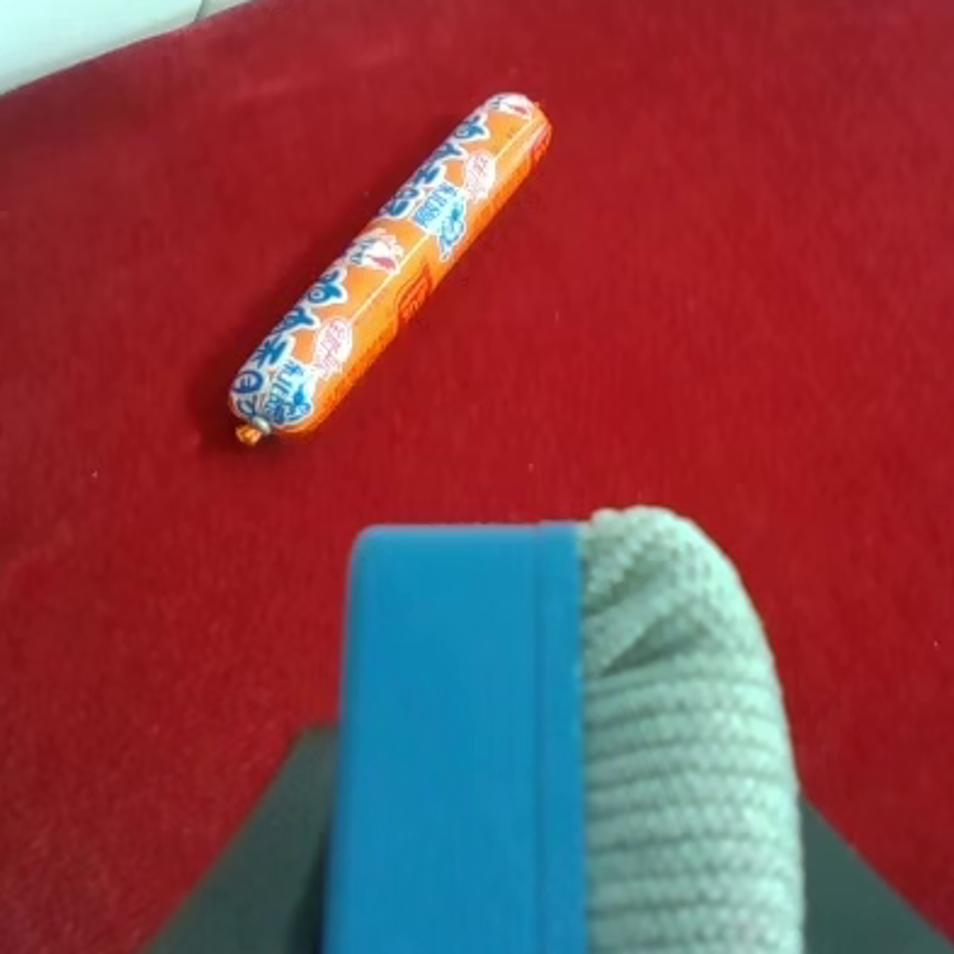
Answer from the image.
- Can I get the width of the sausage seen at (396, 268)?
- I'd estimate 2.9 centimetres.
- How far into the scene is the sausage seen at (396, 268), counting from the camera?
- Maybe 45.4 centimetres.
